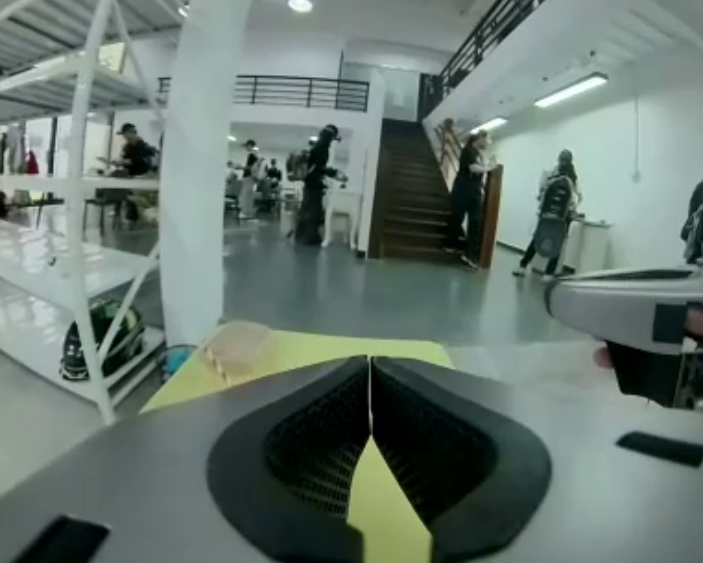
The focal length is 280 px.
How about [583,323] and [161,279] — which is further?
[161,279]

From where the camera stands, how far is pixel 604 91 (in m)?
2.060

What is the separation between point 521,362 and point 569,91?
3105 millimetres

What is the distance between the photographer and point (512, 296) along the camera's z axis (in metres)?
2.374

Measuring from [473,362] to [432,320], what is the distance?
525mm

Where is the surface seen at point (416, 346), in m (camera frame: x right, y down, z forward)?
(0.177, 0.183, 0.776)

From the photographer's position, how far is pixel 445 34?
15.623ft

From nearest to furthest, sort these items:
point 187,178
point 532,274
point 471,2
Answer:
point 187,178
point 532,274
point 471,2

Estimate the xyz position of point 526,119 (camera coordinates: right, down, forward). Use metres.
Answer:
(2.944, -2.589, 3.594)

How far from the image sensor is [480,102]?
3.492m

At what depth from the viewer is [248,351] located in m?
0.622

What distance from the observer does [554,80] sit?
96.09 inches

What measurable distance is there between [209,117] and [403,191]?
3.365 m

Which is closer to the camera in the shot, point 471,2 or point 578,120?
point 578,120

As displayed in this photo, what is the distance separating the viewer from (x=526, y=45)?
1895 mm

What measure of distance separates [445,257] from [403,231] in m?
0.640

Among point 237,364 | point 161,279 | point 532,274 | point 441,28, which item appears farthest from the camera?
point 441,28

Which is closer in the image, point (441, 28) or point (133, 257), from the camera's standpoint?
point (133, 257)

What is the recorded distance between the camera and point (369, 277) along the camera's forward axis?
265.8 centimetres

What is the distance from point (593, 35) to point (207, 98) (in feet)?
10.631

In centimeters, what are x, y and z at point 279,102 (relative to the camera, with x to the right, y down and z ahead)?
(-188.6, -438.6, 592.9)

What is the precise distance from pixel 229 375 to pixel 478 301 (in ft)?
6.961

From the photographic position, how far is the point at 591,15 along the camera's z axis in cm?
112.0
